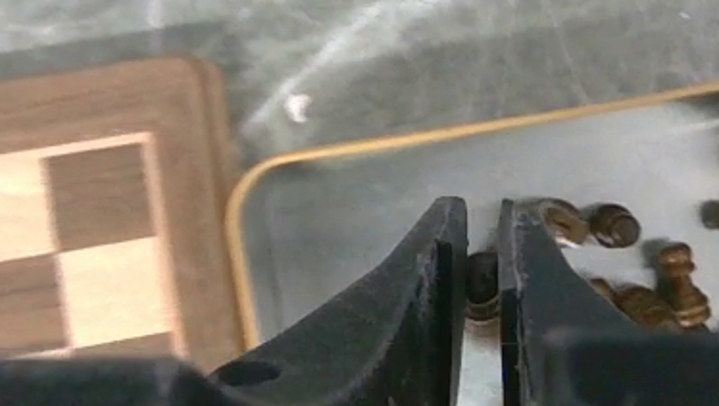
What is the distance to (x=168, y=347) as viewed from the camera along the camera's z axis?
28.2cm

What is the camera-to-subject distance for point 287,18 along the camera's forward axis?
0.984 ft

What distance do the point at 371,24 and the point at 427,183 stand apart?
60 millimetres

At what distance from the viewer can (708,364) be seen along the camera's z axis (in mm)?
34

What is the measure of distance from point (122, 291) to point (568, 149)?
154 mm

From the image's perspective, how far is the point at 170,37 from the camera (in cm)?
30.4

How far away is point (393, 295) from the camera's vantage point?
4.00 inches

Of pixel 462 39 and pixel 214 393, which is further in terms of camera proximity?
pixel 462 39

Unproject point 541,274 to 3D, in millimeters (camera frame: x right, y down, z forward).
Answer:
(23, 9, 105)

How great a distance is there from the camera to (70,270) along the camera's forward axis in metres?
0.28

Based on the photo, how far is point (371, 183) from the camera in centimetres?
29.7

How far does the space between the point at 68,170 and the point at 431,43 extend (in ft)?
0.41

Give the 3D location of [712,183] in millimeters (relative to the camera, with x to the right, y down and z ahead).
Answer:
(127, -6, 287)

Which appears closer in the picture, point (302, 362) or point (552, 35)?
point (302, 362)

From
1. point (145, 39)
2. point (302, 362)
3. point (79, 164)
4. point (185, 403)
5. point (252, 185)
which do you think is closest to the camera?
point (185, 403)

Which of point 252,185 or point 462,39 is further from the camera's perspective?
point 462,39

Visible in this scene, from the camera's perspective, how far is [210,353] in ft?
0.92

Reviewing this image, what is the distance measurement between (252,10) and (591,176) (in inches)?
5.26

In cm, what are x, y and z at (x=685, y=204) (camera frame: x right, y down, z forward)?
(11.7, 0.1, 28.8)

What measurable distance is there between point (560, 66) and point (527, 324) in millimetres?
220

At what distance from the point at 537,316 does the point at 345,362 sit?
22 mm

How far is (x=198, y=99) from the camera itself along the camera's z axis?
0.914 feet

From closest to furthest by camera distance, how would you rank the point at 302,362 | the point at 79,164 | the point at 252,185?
the point at 302,362
the point at 252,185
the point at 79,164
